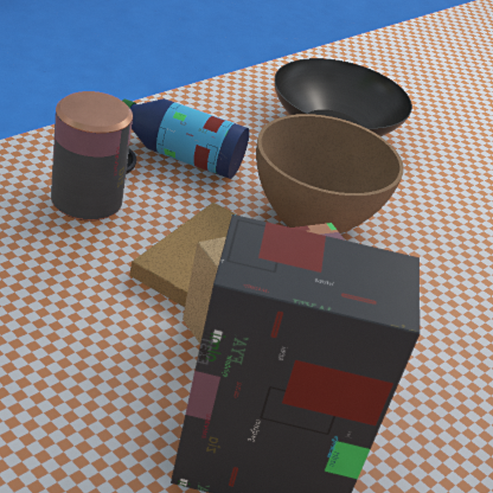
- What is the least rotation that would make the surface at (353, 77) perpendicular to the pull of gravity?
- about 54 degrees
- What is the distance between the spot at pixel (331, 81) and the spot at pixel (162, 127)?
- about 0.294 metres
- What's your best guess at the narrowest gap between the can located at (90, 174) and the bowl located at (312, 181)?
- about 0.130 metres
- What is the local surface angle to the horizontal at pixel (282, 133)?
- about 79 degrees
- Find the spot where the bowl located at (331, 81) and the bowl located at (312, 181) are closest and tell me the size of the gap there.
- about 0.048 metres
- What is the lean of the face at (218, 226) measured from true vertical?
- about 90 degrees
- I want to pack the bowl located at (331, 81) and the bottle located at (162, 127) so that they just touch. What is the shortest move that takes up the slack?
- about 0.078 metres
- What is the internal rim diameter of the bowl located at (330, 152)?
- about 0.145 metres
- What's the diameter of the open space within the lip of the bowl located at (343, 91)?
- about 0.169 metres
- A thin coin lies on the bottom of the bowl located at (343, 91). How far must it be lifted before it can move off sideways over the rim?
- about 0.047 metres
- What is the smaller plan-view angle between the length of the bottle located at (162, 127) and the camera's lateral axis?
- about 21 degrees
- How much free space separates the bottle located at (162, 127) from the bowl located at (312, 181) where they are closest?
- about 0.029 metres
